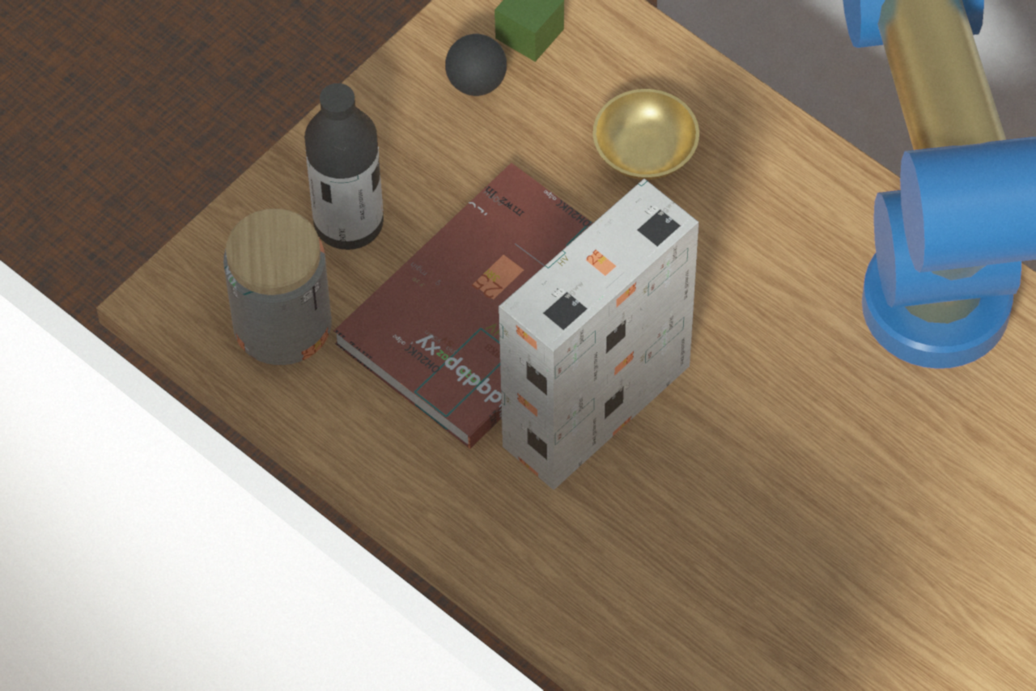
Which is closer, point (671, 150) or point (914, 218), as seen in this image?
point (914, 218)

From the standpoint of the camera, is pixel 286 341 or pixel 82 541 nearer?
pixel 82 541

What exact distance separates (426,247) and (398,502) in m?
0.246

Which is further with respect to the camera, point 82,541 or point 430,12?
point 430,12

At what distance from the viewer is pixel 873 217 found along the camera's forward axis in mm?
3134

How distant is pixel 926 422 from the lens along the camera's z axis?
3.130 meters

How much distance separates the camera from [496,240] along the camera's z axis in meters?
3.202

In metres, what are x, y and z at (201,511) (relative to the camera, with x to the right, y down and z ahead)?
(-0.223, 0.117, 2.549)

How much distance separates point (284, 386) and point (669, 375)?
33.7 cm

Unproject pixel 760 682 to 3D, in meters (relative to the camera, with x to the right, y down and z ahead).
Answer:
(0.202, 0.281, 3.005)

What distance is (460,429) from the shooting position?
3.105 m

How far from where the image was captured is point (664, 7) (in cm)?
382.4

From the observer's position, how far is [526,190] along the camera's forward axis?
10.592 feet

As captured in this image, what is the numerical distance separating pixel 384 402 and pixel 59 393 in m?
0.593

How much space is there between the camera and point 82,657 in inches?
120.31

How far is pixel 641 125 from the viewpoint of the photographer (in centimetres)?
328.6

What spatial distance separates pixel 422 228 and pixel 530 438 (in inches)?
10.74
